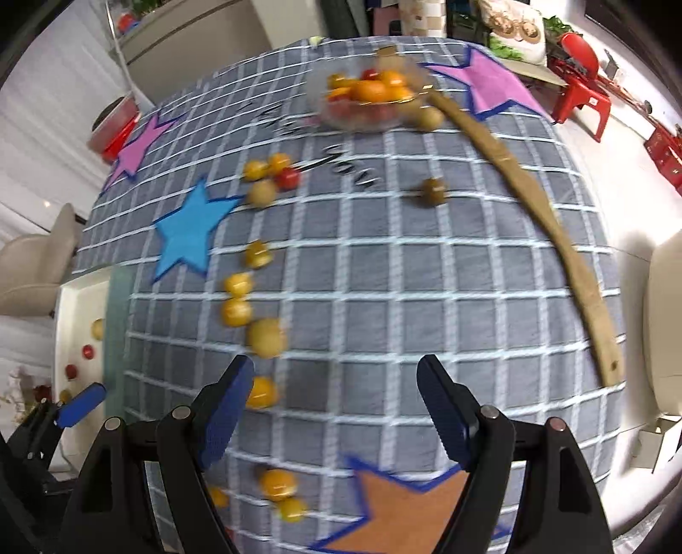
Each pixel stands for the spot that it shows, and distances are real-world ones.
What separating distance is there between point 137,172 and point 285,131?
28.7 cm

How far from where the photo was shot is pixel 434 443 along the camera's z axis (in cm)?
14.7

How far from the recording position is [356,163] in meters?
0.22

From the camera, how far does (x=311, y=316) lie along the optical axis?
0.19m

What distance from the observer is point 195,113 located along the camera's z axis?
1.065 feet

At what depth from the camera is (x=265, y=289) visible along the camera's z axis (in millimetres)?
201

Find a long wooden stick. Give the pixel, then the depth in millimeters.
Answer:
(554, 230), 157 millimeters

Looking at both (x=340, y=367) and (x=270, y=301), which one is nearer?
(x=340, y=367)

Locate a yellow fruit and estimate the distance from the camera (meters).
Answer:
(261, 392), 0.163 meters

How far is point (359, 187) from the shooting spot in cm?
21.1

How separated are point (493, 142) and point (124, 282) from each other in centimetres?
41.7

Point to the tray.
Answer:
(81, 307)

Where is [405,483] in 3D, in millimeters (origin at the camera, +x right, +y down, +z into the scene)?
(49, 135, 141)

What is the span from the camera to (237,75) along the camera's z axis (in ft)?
1.08

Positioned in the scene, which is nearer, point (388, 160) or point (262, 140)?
point (388, 160)

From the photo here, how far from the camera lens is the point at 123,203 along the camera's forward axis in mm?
297

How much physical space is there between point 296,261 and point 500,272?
15.8cm

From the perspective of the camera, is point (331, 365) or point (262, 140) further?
point (262, 140)

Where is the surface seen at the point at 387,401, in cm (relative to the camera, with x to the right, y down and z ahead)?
(3.5, 7.4, 16.2)

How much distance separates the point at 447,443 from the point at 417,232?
15.4 cm
